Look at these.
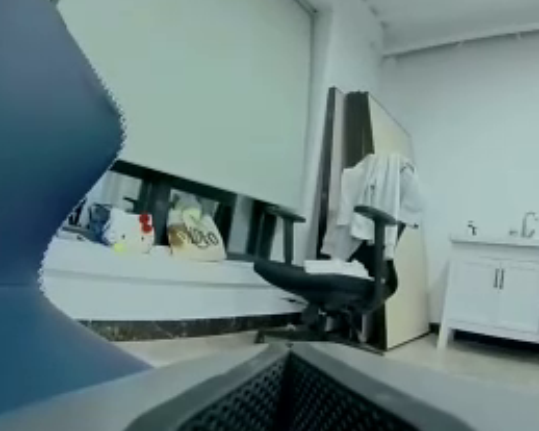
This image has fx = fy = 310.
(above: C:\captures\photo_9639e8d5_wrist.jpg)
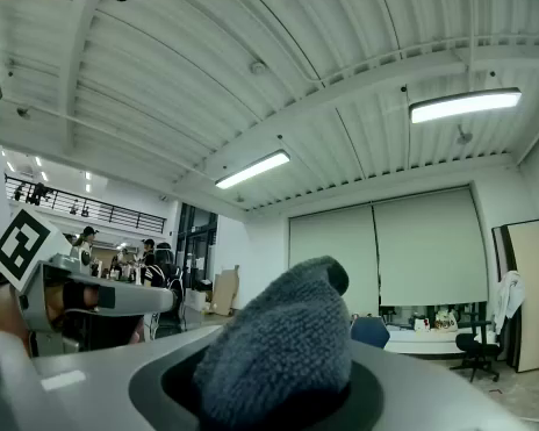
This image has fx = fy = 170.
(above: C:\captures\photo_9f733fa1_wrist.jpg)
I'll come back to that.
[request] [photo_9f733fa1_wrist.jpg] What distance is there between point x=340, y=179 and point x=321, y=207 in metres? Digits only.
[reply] 0.68
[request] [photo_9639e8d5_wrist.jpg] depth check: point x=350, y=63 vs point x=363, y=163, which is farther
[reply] point x=350, y=63
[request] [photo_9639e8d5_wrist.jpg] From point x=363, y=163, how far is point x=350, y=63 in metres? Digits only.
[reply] 1.35
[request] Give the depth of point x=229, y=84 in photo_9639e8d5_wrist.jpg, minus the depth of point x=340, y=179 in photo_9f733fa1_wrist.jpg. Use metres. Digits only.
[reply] -1.24
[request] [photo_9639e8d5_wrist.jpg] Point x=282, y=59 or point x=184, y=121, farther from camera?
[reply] point x=282, y=59
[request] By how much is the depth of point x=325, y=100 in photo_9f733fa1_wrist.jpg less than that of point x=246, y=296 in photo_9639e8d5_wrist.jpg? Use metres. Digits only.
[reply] 0.37
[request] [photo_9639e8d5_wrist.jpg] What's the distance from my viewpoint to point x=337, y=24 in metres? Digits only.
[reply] 2.45
